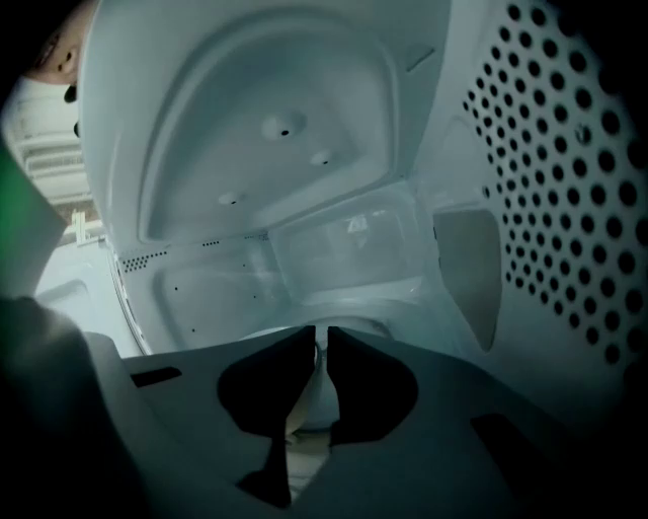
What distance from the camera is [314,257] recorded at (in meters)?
0.305

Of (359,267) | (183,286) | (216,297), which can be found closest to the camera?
(183,286)

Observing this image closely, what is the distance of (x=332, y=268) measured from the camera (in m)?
0.296

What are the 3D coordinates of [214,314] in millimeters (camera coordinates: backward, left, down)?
(-205, 170, 95)

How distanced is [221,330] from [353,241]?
10.66 inches

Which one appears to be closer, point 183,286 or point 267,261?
point 183,286

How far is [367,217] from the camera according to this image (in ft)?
0.808

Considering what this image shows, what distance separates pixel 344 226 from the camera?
0.266 meters

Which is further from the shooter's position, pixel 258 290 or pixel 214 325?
pixel 258 290

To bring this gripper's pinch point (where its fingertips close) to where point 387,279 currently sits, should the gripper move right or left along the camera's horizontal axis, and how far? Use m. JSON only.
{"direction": "right", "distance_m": 0.123}

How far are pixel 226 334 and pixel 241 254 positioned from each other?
142mm

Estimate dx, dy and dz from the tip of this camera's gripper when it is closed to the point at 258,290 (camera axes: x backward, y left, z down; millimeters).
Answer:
(-184, 119, 18)

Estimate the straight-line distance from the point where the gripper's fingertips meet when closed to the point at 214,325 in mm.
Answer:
196

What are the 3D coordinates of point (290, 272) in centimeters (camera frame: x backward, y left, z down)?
(-32.8, 6.8, 3.7)

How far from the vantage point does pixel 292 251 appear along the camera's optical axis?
31.9 cm

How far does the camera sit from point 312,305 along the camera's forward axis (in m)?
0.303

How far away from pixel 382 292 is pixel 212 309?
0.283 metres

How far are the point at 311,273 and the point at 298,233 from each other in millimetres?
85

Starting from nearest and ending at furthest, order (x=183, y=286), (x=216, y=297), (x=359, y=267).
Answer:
(x=183, y=286) → (x=216, y=297) → (x=359, y=267)

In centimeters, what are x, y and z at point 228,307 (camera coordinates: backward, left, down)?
(-23.0, 15.8, 8.9)

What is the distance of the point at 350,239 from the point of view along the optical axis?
0.269 metres

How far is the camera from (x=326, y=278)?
0.305 m

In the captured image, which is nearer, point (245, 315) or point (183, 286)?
point (183, 286)

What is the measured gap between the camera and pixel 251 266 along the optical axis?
0.286 m

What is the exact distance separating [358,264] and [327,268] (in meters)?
0.063

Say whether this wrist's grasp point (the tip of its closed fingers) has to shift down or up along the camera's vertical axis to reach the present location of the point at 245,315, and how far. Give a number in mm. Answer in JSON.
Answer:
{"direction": "down", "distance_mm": 58}

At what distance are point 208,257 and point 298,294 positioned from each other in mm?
193
